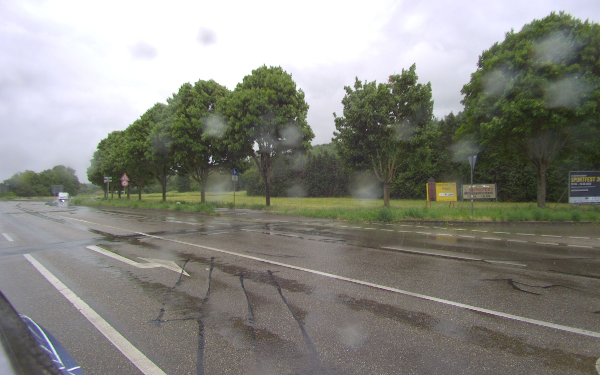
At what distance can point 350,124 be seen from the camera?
2060cm

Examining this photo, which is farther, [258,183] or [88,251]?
[258,183]

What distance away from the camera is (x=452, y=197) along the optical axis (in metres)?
22.3

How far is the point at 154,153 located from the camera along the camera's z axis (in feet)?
101

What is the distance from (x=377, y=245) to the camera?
21.0m

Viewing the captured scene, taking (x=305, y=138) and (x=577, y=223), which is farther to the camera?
(x=305, y=138)

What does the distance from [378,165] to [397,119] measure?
11.8 feet

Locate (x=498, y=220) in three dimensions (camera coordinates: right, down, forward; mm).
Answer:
(9197, 1480, 14101)

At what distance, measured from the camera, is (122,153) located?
37.7m

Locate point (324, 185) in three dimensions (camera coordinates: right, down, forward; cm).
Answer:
(553, -17, 5828)

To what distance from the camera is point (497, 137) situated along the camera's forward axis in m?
19.5

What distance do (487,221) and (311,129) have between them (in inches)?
529

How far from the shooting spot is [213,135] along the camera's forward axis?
23.0m

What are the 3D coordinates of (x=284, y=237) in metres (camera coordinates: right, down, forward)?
(-0.35, 1.57, 9.85)

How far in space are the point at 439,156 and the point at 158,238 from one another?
42.0 meters

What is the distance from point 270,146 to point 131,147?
1914 cm

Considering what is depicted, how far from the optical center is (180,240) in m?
9.41

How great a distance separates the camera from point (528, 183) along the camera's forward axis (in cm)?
3573

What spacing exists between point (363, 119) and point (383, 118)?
4.32 feet

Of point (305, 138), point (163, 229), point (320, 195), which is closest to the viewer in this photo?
point (163, 229)

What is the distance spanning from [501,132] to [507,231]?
882 cm

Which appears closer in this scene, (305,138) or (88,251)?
(88,251)

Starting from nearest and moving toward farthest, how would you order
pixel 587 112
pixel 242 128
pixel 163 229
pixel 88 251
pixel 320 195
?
pixel 88 251 < pixel 163 229 < pixel 587 112 < pixel 242 128 < pixel 320 195
